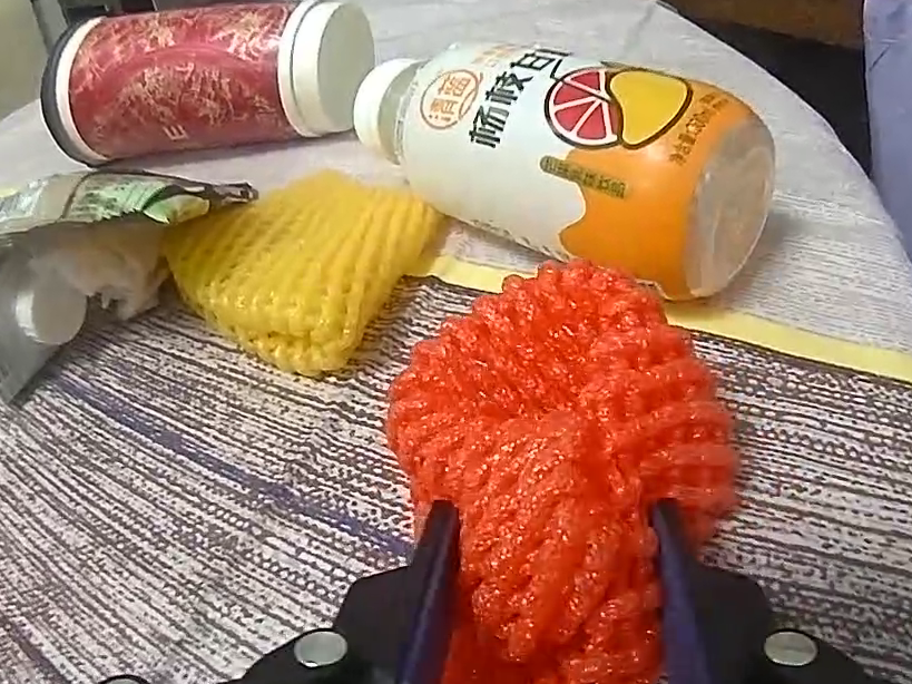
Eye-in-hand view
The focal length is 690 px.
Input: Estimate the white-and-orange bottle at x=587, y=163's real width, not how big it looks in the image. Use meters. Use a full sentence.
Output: For the white-and-orange bottle at x=587, y=163, the width is 0.055 meters.
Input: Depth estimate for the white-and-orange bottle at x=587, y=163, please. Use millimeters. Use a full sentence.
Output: The distance between the lens and the white-and-orange bottle at x=587, y=163 is 163 millimeters.
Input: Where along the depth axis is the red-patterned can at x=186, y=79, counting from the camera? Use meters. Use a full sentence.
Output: In this image, the depth of the red-patterned can at x=186, y=79 is roughly 0.260 meters.
